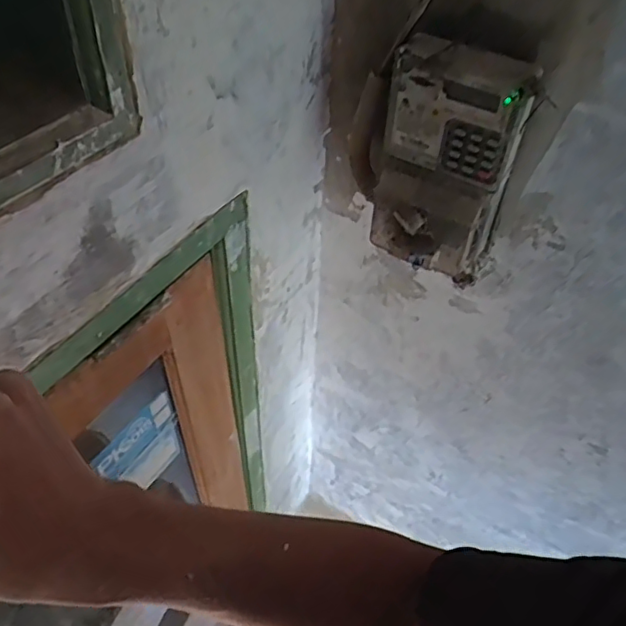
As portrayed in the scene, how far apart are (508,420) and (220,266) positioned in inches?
16.79

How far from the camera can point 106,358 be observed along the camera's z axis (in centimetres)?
47.4

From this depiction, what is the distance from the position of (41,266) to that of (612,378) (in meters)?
0.553

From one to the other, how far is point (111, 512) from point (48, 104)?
0.232 meters

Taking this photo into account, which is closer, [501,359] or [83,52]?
[83,52]

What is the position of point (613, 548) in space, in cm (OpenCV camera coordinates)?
(40.1, 31.4, 80.6)

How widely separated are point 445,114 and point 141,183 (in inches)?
9.70

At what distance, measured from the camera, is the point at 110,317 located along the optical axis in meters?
0.453

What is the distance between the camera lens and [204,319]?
1.926 ft

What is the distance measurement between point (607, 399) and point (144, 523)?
54.7 cm

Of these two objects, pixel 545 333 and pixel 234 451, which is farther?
pixel 234 451

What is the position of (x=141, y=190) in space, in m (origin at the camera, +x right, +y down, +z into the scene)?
(-0.118, -0.084, 0.416)

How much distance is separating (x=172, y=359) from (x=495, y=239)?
339mm

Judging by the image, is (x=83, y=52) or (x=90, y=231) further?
(x=90, y=231)

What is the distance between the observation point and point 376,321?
30.39 inches

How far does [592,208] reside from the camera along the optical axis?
1.746ft

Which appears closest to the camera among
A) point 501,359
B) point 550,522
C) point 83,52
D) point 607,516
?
point 83,52

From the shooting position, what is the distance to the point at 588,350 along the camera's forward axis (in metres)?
0.626

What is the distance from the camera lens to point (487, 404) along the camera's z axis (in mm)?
765

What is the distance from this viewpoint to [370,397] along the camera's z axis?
2.941ft

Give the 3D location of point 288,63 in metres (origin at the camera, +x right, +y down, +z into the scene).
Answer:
(-0.020, -0.206, 0.499)

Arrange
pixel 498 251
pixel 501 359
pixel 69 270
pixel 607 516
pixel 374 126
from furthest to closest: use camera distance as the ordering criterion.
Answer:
pixel 607 516 → pixel 501 359 → pixel 498 251 → pixel 374 126 → pixel 69 270

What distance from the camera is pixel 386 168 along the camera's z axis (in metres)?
0.550
